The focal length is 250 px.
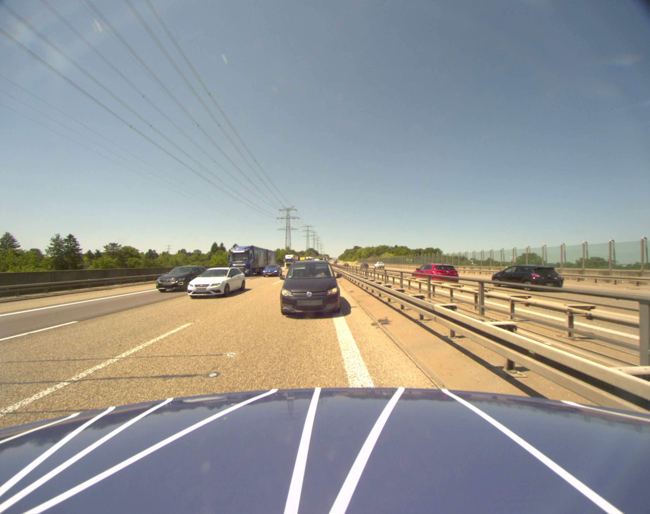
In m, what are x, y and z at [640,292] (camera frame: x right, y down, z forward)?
(20.11, 2.28, 16.29)

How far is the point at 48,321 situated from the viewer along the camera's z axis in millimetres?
7651

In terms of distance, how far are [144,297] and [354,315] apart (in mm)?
11848

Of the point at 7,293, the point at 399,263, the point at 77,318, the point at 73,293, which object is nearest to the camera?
the point at 77,318

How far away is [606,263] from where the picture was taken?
21149 mm

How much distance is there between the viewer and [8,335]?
240 inches

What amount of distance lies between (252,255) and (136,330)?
78.4ft

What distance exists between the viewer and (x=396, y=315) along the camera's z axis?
7.14 m

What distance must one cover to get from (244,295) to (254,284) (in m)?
7.03

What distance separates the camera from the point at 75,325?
276 inches

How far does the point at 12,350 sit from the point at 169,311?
159 inches

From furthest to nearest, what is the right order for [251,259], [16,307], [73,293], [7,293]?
[251,259], [73,293], [7,293], [16,307]

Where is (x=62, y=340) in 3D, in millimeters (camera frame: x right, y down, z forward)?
(-6178, 1962, 5550)

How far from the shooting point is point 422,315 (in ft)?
15.0

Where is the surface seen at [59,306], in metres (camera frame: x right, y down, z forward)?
(-12.06, 2.24, 10.75)

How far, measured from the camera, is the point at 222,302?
10.6 metres

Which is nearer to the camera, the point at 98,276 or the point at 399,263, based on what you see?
the point at 98,276

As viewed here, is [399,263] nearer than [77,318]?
No

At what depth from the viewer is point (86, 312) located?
902cm

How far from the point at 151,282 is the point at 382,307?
22.8 metres

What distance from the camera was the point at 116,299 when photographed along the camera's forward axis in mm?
12928

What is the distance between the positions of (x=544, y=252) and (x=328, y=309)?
102 ft

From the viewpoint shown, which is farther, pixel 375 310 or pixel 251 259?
pixel 251 259
